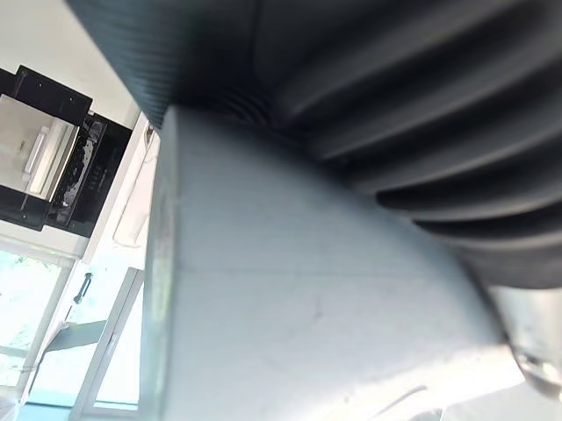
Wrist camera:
How far back from the lens is the cup seen at x=289, y=315?
[A] 2.9cm
[B] 4.2cm
[C] 8.5cm
[D] 5.9cm
=> [D] 5.9cm
How far back from the lens is the surface at x=385, y=199?
[A] 7.1cm
[B] 4.8cm
[C] 2.1cm
[D] 3.2cm
=> [A] 7.1cm
How far back from the lens is the surface at x=190, y=87?
[A] 9.3cm
[B] 5.8cm
=> [B] 5.8cm
How far back from the lens is the surface at x=421, y=197?
[A] 24.0cm
[B] 6.6cm
[C] 12.6cm
=> [B] 6.6cm
How far back from the lens is the surface at x=278, y=123?
[A] 3.9cm
[B] 6.3cm
=> [B] 6.3cm
How far back from the lens is the surface at x=550, y=381?
[A] 8.8cm
[B] 4.2cm
[C] 18.2cm
=> [A] 8.8cm
Estimate how far from the lens the surface at x=113, y=53 is.
[A] 2.9cm
[B] 5.6cm
[C] 1.5cm
[D] 10.7cm
=> [B] 5.6cm
The surface at x=421, y=188: less than 3cm from camera?
[A] Yes
[B] No
=> [B] No
